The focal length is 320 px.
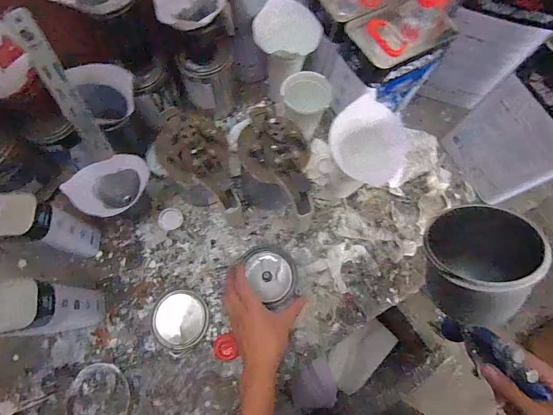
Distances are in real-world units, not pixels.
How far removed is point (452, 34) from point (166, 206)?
1.921 feet

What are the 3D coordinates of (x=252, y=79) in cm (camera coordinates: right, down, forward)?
(-5.1, -26.9, 67.6)

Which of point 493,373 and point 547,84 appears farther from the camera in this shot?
point 547,84

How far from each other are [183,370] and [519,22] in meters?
0.762

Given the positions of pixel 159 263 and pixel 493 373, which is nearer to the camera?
pixel 493 373

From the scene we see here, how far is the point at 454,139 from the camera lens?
663mm

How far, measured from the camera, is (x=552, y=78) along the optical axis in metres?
0.462

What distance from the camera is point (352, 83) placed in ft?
1.867

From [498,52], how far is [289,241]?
47.8cm

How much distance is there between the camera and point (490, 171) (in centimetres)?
61.7

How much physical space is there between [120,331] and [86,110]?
364 millimetres

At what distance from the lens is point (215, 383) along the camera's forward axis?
0.516m

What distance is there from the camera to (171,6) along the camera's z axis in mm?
490

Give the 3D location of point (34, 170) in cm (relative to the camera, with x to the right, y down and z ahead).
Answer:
(-41.8, -6.4, 52.6)

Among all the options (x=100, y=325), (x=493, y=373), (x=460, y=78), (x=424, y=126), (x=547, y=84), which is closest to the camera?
(x=493, y=373)

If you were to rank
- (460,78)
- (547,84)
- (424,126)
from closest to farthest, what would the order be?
(547,84) → (460,78) → (424,126)

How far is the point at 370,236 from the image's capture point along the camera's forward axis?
23.99 inches

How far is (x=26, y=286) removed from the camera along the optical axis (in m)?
0.380

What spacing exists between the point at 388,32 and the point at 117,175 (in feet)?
1.651

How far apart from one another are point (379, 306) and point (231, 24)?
556mm

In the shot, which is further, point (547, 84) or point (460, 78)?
point (460, 78)

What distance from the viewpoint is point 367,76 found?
542mm

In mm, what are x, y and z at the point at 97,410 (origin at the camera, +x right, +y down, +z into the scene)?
(-283, 321, 489)
